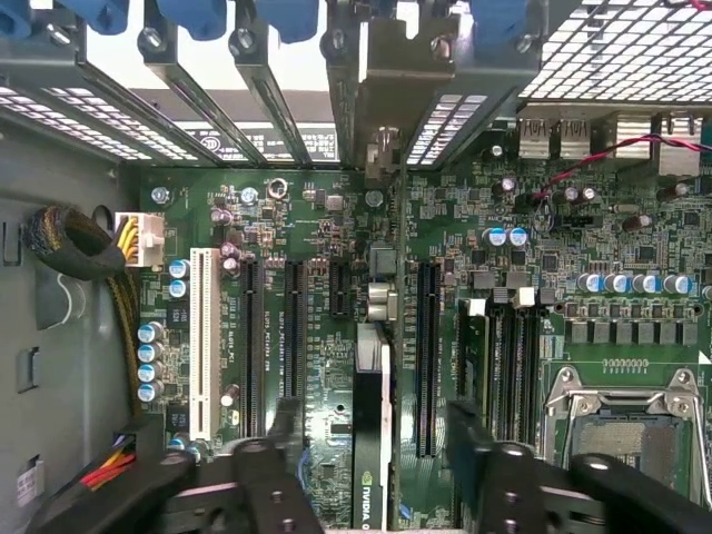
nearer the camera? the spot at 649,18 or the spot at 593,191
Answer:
The spot at 649,18, by the look of it.
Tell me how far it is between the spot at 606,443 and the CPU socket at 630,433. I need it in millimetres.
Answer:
My estimate is 12 mm.
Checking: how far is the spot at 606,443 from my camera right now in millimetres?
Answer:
The depth is 205 mm.
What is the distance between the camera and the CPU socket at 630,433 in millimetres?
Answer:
Close to 205 mm.
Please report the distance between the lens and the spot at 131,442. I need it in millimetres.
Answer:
I'd say 185 mm.
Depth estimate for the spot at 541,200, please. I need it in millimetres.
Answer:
I'd estimate 185 mm.
